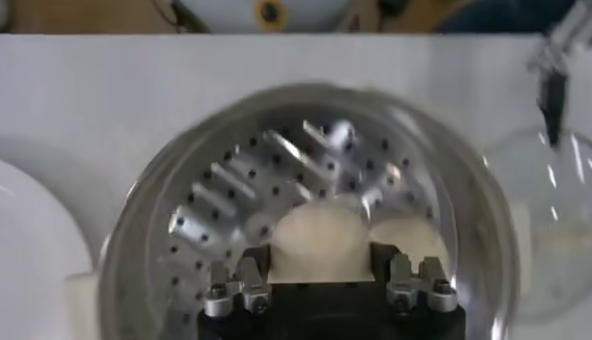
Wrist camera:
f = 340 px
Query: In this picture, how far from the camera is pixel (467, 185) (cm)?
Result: 26.3
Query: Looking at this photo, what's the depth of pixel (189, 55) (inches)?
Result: 16.6
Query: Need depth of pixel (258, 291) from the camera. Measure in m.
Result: 0.152
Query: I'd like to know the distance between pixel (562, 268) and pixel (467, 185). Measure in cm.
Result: 40.4
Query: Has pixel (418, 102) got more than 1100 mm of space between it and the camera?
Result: No.
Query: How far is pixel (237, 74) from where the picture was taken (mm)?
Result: 430
